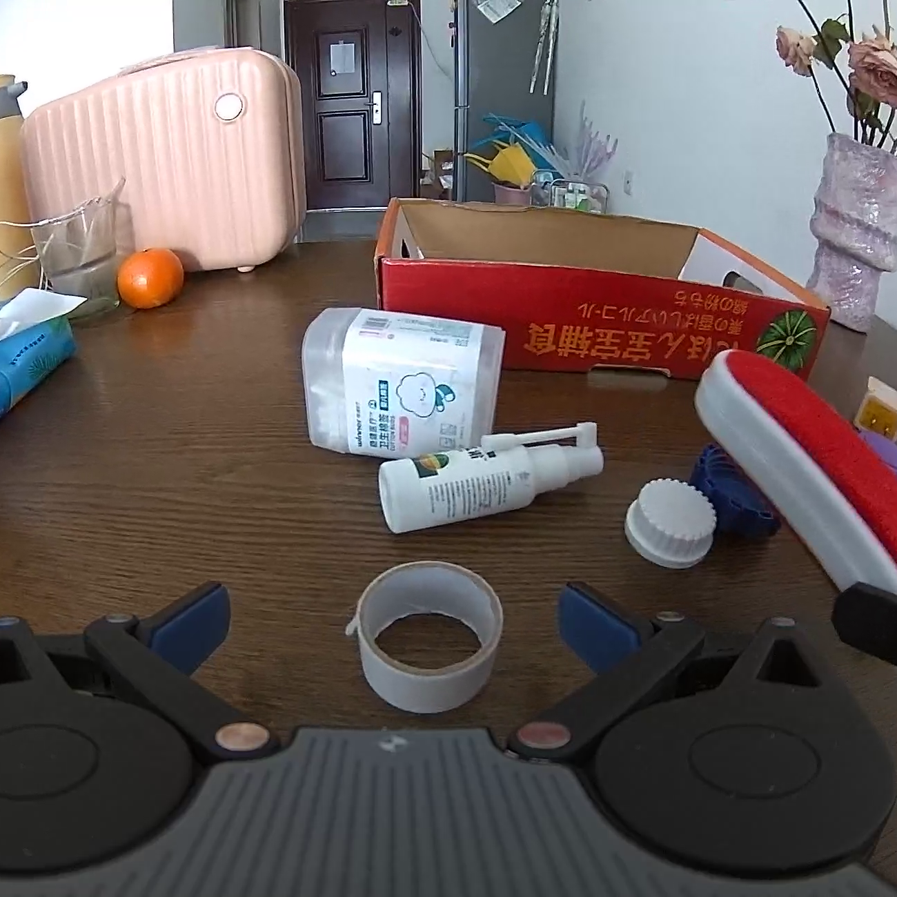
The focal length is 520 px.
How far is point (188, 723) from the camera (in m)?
0.06
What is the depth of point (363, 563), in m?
0.20
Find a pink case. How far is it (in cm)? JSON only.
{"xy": [216, 191], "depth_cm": 42.8}
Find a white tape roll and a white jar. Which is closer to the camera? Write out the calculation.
White tape roll: at (426, 586), depth ≈ 16.8 cm
White jar: at (392, 384), depth ≈ 21.2 cm
Comparison: 16.8 < 21.2
Answer: white tape roll
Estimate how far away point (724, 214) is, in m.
1.00
